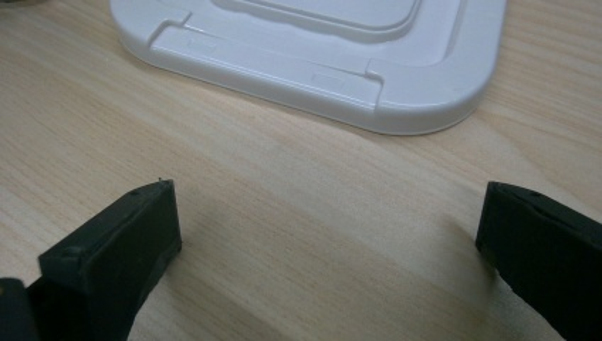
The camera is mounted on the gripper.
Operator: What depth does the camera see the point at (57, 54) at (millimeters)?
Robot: 135 mm or so.
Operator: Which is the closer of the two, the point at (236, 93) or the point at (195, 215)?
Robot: That's the point at (195, 215).
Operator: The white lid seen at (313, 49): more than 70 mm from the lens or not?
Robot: yep
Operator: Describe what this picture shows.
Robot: Two dark gripper fingers are held apart above a light wood-grain surface, with a white plastic object that looks like a lid or tray at the top of the view.
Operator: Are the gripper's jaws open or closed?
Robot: Open
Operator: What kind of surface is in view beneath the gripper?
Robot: It is a light surface with a wood-grain pattern.
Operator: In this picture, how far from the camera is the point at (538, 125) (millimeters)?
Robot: The camera is 117 mm from the point at (538, 125).
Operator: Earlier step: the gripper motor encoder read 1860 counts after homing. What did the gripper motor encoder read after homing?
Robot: It read 1860 counts.
